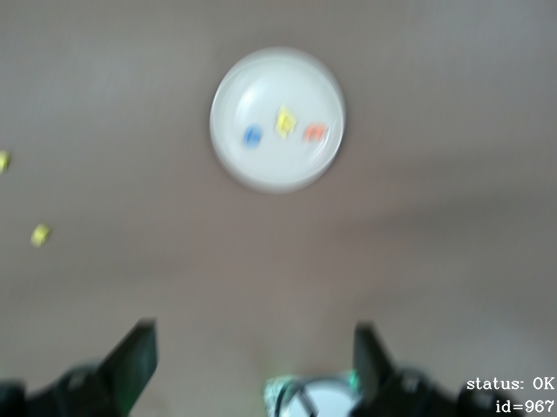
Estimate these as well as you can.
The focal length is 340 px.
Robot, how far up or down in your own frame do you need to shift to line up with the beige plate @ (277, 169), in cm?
up 8.0 centimeters
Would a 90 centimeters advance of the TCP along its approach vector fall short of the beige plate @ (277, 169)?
no
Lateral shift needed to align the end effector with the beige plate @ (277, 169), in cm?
right 0.9 centimeters
